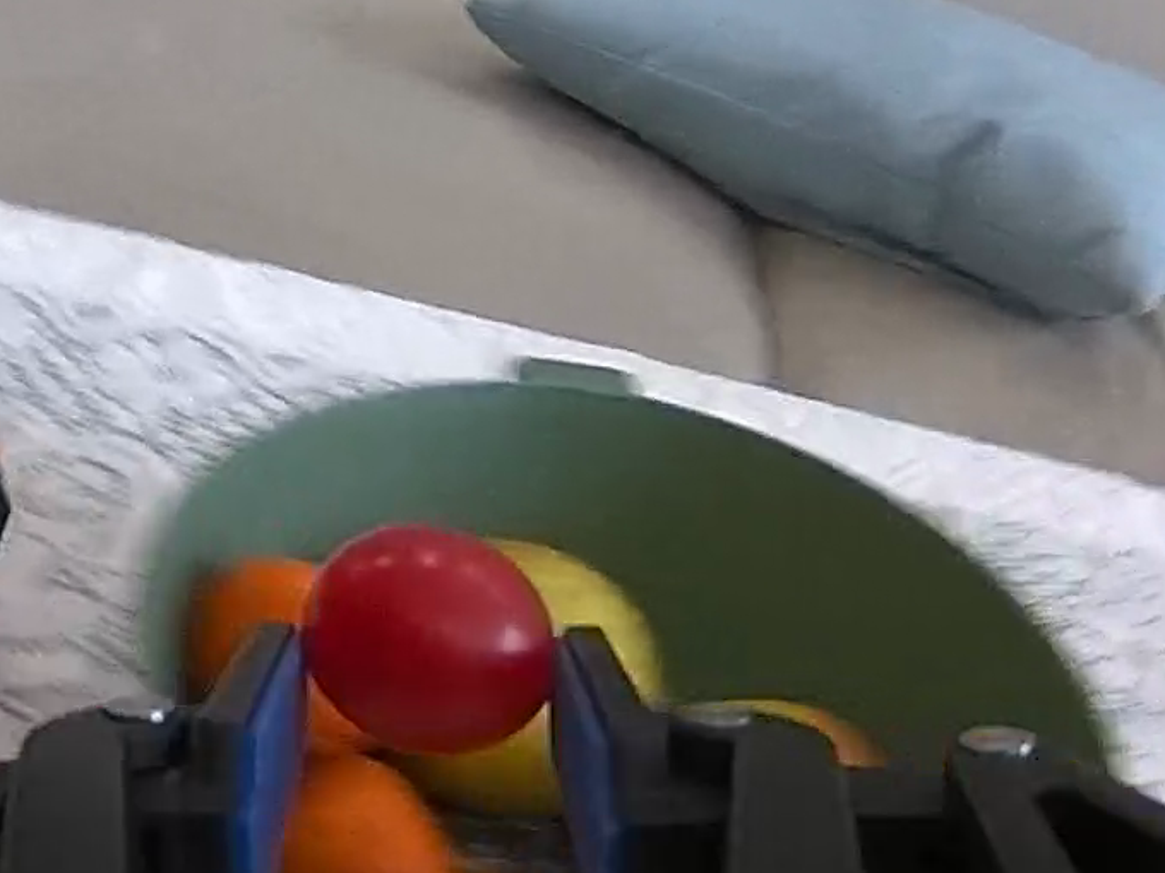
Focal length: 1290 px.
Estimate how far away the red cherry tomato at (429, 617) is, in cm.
14.3
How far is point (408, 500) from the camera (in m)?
0.305
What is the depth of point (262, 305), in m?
0.513
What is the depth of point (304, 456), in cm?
28.4
